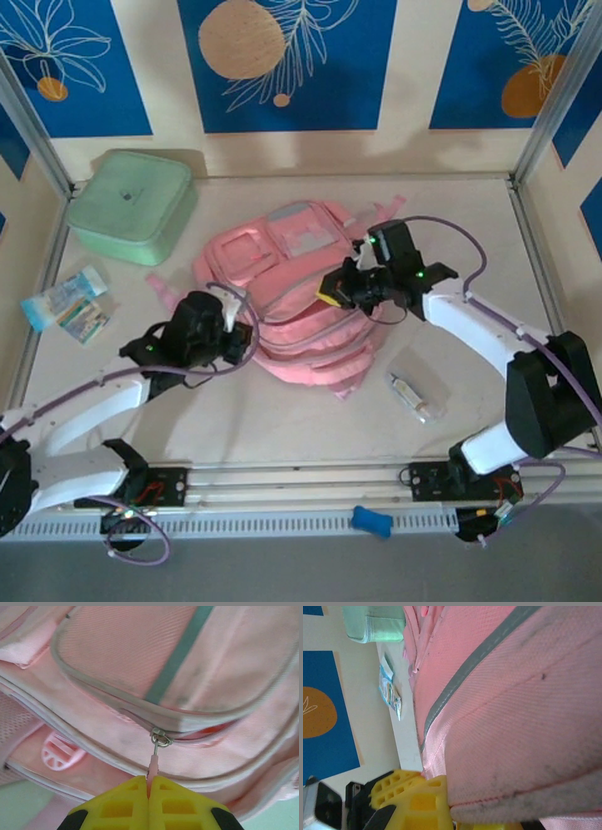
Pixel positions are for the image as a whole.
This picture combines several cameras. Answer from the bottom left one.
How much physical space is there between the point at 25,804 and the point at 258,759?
0.674 feet

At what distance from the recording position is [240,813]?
158mm

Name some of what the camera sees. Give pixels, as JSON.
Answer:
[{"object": "metal slider", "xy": [160, 739]}]

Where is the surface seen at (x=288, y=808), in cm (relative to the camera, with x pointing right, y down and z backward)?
(15.9, 10.4, -22.9)

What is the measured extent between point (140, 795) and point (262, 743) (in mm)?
126

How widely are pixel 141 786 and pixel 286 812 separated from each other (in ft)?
0.754

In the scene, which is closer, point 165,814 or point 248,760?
point 165,814

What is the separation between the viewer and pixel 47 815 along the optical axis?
0.179 metres

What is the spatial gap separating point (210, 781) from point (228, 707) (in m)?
0.063

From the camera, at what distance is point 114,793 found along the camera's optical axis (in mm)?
75

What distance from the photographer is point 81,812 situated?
0.205 feet

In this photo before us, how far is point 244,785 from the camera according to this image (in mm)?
170

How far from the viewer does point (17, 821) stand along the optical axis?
0.567 feet

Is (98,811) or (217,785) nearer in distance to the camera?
(98,811)

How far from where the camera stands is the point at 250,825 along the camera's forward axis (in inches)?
8.40

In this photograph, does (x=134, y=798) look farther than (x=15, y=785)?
No

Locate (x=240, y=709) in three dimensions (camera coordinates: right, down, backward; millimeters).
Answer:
(55, -5, -121)

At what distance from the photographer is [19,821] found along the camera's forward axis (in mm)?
173
